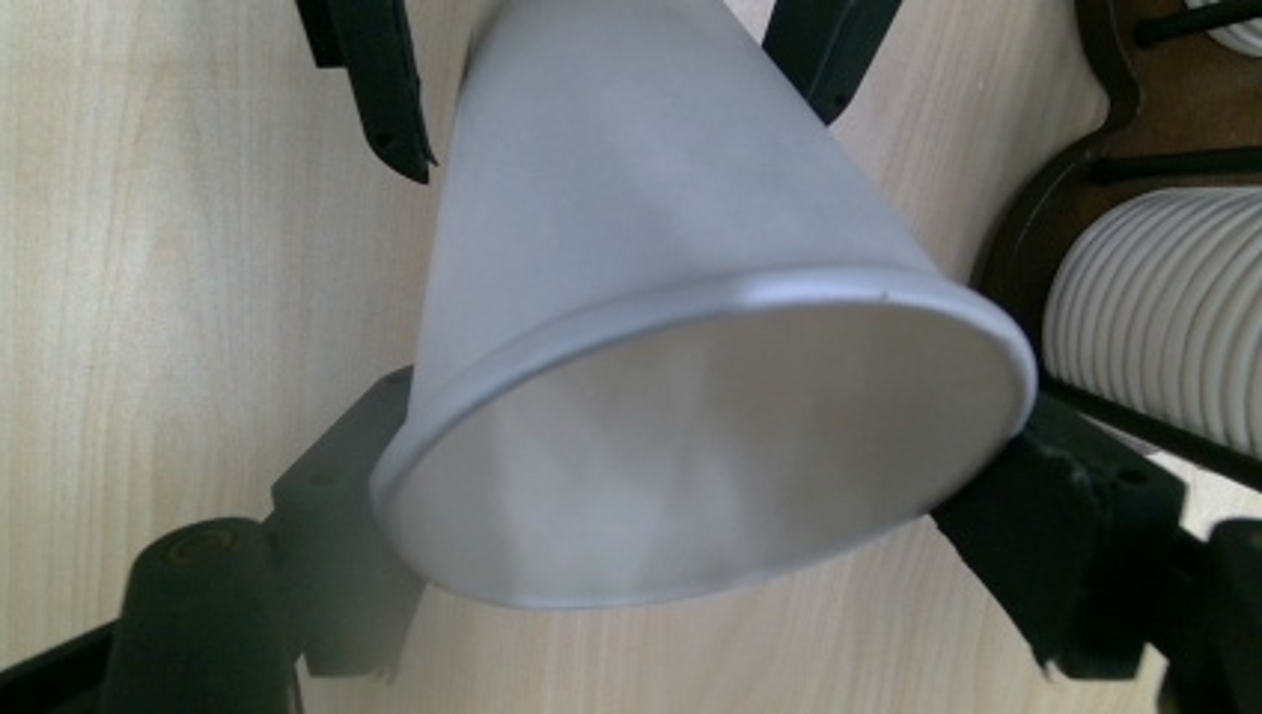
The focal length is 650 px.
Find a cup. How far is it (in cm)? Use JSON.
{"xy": [656, 298], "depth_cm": 4.8}
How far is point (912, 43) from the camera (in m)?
0.183
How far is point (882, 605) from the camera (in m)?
0.227
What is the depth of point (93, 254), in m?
0.168
